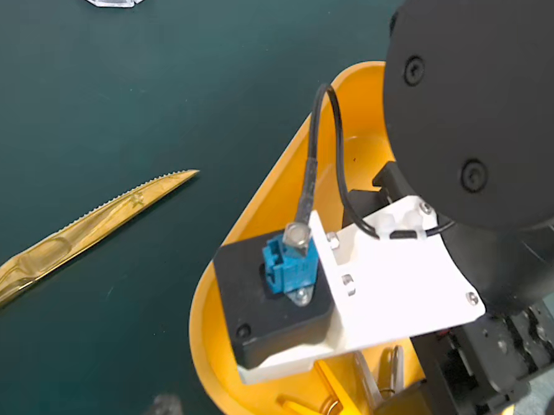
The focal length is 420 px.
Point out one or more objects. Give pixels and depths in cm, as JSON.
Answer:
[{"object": "gold knife", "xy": [1, 280], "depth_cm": 26.6}]

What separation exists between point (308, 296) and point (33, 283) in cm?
18.9

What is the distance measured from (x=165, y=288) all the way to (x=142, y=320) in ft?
0.065

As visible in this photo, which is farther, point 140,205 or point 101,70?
point 101,70

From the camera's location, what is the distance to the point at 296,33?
390 mm

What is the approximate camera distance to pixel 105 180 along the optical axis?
30.3 centimetres

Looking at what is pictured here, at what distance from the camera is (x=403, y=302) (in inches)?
5.64

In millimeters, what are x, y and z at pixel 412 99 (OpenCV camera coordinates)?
(34, -25, 98)

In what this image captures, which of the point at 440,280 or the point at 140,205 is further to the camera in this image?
the point at 140,205

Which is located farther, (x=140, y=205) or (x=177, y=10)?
(x=177, y=10)

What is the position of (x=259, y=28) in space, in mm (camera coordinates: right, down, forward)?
(-12, -153, 387)

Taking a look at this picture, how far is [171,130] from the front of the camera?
12.80 inches

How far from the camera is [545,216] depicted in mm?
75

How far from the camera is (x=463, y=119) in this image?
88 mm

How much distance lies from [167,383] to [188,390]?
0.012 m

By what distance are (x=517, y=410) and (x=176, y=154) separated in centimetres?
27.9

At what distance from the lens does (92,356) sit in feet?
0.828

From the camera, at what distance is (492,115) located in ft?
0.272
